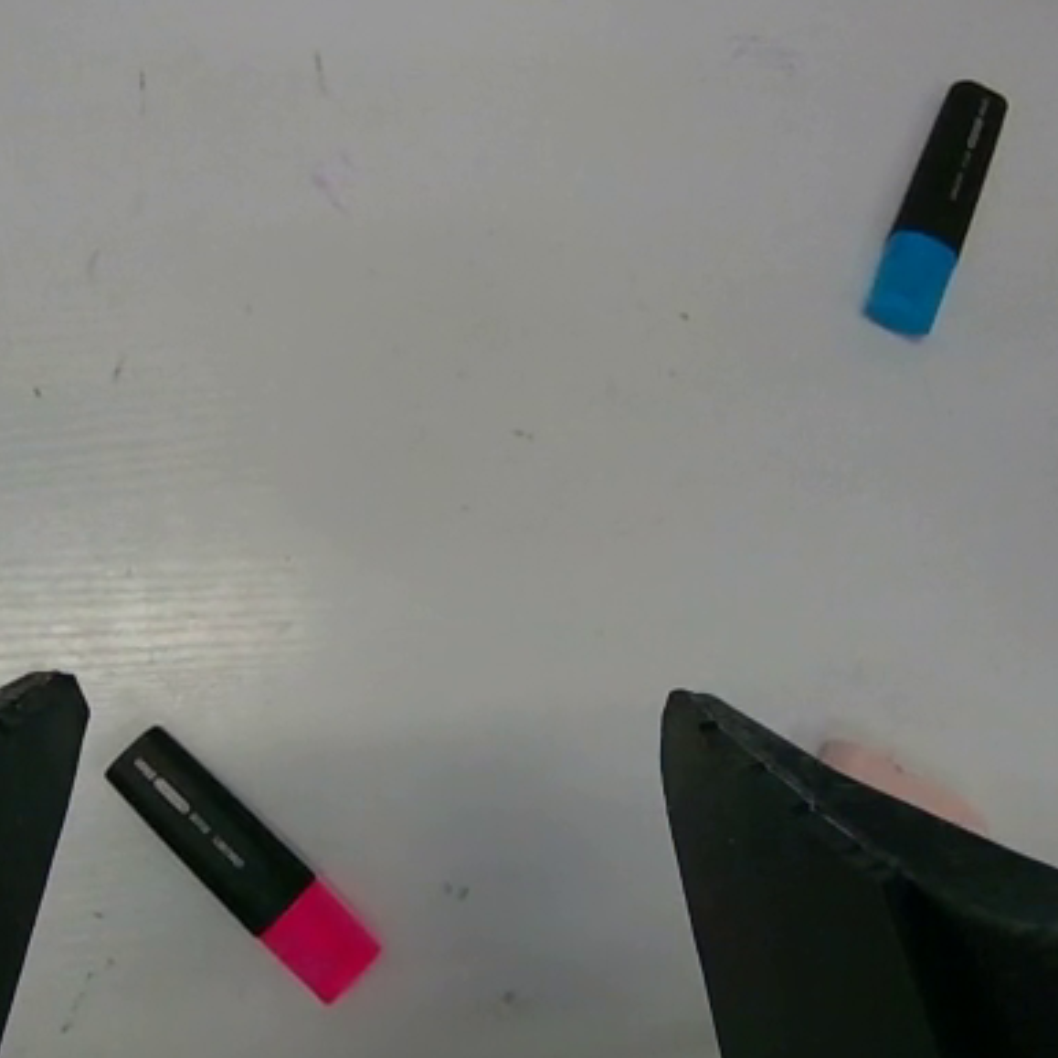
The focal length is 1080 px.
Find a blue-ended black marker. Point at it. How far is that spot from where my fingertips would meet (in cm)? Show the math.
Where the fingertips would meet: at (364, 706), depth: about 14.9 cm
Blue-ended black marker: at (922, 248), depth: about 39.7 cm
Ahead = object depth - fingertip depth = 39.7 - 14.9 = 24.8 cm
Right of the fingertips: about 19.7 cm
Down from the fingertips: about -14.2 cm
Total distance = sqrt(ahead^2 + right^2 + down^2) = sqrt(24.8^2 + 19.7^2 + (-14.2)^2) = 34.7 cm
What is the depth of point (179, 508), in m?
0.367
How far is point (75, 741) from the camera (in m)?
0.153
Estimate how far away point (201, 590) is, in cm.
36.5
